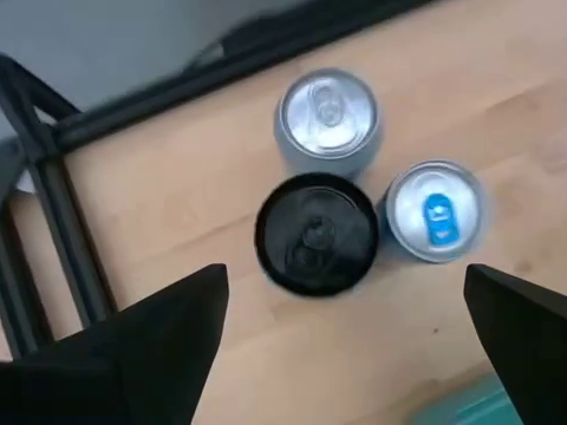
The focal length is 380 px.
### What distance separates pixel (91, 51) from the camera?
roughly 123.5 cm

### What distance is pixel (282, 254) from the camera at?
roughly 16.0 cm

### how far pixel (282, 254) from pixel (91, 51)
roughly 133.0 cm

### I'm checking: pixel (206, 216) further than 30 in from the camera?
no

